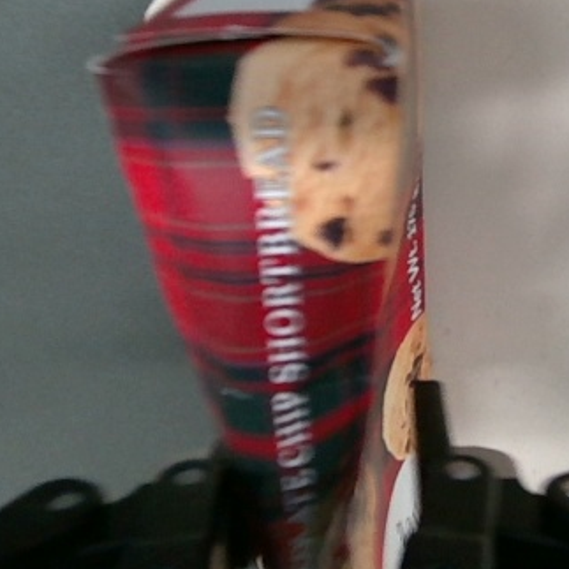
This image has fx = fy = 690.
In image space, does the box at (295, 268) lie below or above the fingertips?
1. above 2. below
1
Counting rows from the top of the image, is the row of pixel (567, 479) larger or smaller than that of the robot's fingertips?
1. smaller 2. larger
2
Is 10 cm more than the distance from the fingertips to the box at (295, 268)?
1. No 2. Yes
2
